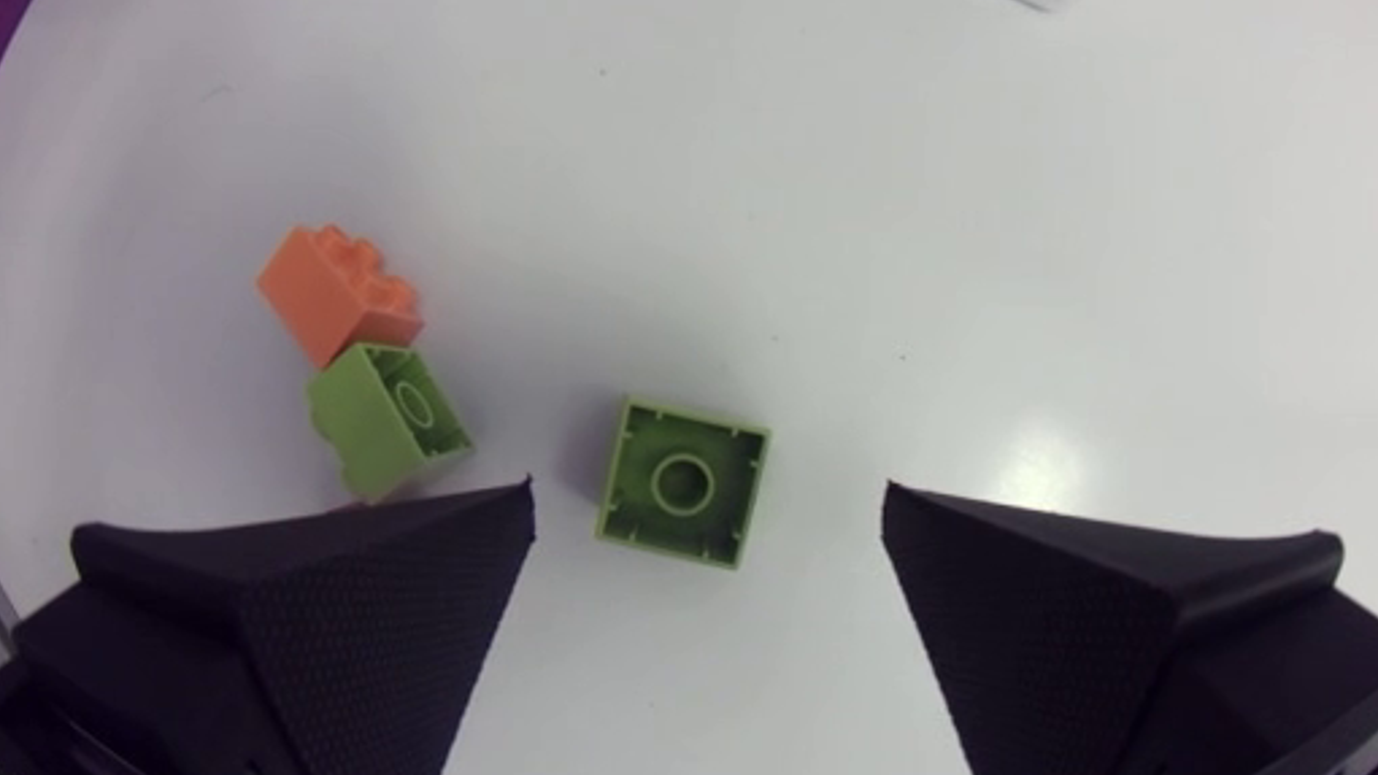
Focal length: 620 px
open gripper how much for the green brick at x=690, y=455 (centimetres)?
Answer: around 3.1 cm
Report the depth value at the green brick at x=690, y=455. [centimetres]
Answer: around 13.1 cm
